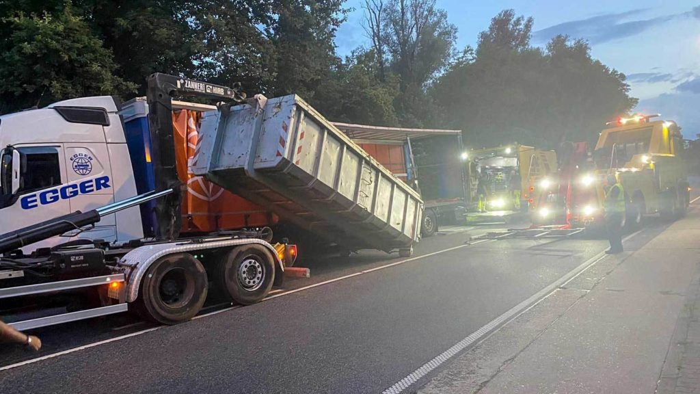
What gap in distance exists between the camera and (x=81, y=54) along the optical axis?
1143 centimetres

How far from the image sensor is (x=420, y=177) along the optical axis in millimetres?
17844

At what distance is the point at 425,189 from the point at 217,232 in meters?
11.1

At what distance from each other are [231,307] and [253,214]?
8.84 ft

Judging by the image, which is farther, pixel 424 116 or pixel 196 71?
pixel 424 116

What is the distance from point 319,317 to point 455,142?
1194 cm

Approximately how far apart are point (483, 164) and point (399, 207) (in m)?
11.4

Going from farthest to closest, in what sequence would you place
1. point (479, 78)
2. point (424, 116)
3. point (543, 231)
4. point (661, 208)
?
point (479, 78), point (424, 116), point (661, 208), point (543, 231)

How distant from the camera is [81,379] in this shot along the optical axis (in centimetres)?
462

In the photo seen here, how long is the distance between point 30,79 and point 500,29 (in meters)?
39.2

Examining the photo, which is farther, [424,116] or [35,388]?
[424,116]

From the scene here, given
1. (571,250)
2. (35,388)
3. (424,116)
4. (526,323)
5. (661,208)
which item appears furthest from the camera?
(424,116)

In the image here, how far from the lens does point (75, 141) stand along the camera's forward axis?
24.7 ft

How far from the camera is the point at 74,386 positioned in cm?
447

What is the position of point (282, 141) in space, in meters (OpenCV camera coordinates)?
(-1.00, -0.81, 7.45)

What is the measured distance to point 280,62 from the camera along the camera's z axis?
1575 centimetres

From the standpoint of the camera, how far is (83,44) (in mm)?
11359

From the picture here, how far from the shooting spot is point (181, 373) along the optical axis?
471 centimetres

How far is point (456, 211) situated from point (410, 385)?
14329mm

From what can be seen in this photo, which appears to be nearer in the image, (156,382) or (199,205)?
(156,382)

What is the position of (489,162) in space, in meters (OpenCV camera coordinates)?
(5.81, -1.44, 20.95)

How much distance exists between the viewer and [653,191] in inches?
606

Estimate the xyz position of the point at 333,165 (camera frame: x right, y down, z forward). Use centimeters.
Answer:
(-27, -54, 852)
